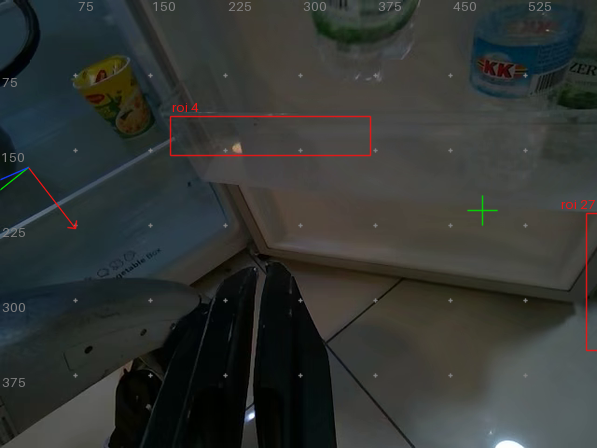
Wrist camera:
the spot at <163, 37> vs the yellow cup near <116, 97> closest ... the spot at <163, 37>
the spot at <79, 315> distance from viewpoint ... 27.3 cm
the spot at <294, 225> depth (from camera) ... 73.3 cm
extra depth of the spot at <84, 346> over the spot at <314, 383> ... 20.4 cm
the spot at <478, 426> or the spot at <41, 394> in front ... the spot at <41, 394>
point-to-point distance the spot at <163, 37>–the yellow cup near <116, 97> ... 14.9 cm
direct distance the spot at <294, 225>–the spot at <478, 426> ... 43.7 cm
